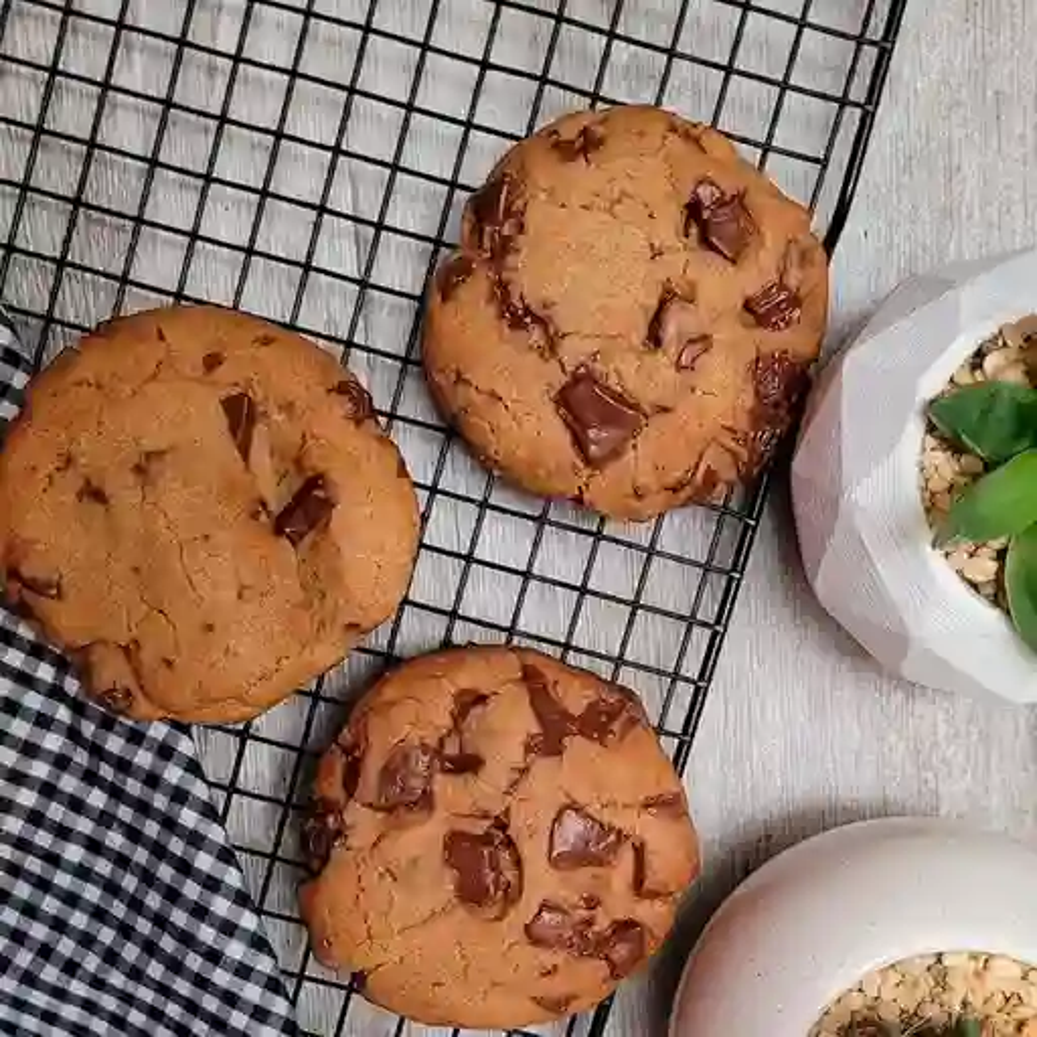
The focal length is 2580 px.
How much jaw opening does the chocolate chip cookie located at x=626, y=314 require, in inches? About 3.8 in.
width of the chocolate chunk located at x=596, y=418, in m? About 0.021 m.
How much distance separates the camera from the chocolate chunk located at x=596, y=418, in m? About 0.626 m.
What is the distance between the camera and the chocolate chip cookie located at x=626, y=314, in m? About 0.625 m.
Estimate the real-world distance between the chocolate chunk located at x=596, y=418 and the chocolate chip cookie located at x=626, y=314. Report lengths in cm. About 2.6 cm.
